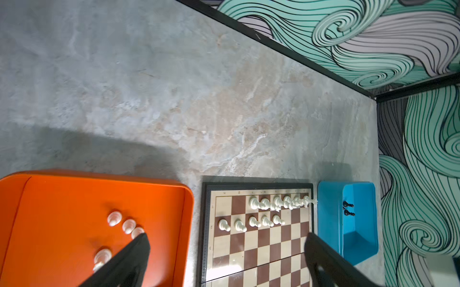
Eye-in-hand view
How far must the end effector move forward until its tips are level with the board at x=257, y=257 (millimeters)? A rough figure will do. Answer in JSON. -> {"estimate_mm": 127}
In the left-right direction, how far is the pawn at x=277, y=220 from the fingers (millimeters)? A rough figure will do. Answer in JSON. Count left as positive. -> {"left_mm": -105}
After a 310 mm push forward along its pointing axis, is the end effector still shy of the pawn at x=277, y=220? Answer in JSON. -> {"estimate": false}
Up or down relative to the camera picture to get the arm pointing at the board? Answer in JSON. -> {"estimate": "down"}
Forward gap along the gripper's pointing direction between gripper tips and the orange tray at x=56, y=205 (millimeters)? A rough figure will do. Answer in JSON. -> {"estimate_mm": 86}
